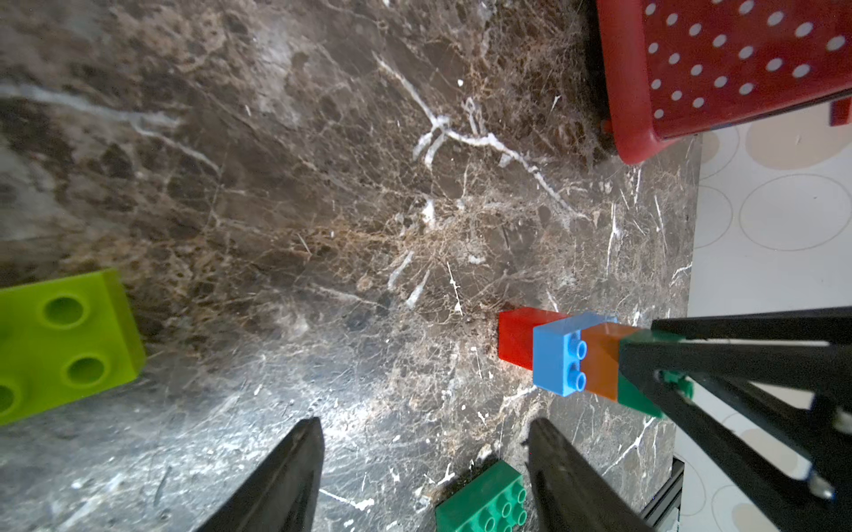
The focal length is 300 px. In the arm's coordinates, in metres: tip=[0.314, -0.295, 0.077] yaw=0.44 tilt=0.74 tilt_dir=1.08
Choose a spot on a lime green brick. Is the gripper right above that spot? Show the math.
Lime green brick: pixel (72, 351)
Where the gripper would land: (343, 368)
Gap right in the image ≈ -0.084 m
Gap up in the image ≈ 0.030 m
Image right, in the arm's axes = (cos(yaw), sin(yaw)) = (cos(0.44), sin(0.44)) = (0.905, 0.426)
Image up, in the arm's axes = (-sin(yaw), cos(yaw)) = (-0.426, 0.905)
Move = gap right * image right + gap up * image up = -0.084 * (0.905, 0.426) + 0.030 * (-0.426, 0.905) = (-0.089, -0.009) m
New position = tip + move = (0.314, -0.295) + (-0.089, -0.009) = (0.225, -0.304) m
Length of the move = sqrt((-0.089)^2 + (-0.009)^2) = 0.089 m
Lined up (within 0.02 m)? 0.089 >= 0.02, so no
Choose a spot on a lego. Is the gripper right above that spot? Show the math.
Lego: pixel (560, 348)
Where the gripper would land: (343, 368)
Gap right in the image ≈ 0.096 m
Gap up in the image ≈ 0.005 m
Image right, in the arm's axes = (cos(yaw), sin(yaw)) = (cos(0.44), sin(0.44)) = (0.905, 0.426)
Image up, in the arm's axes = (-sin(yaw), cos(yaw)) = (-0.426, 0.905)
Move = gap right * image right + gap up * image up = 0.096 * (0.905, 0.426) + 0.005 * (-0.426, 0.905) = (0.085, 0.045) m
New position = tip + move = (0.314, -0.295) + (0.085, 0.045) = (0.399, -0.250) m
Length of the move = sqrt(0.085^2 + 0.045^2) = 0.096 m
Lined up (within 0.02 m)? 0.096 >= 0.02, so no
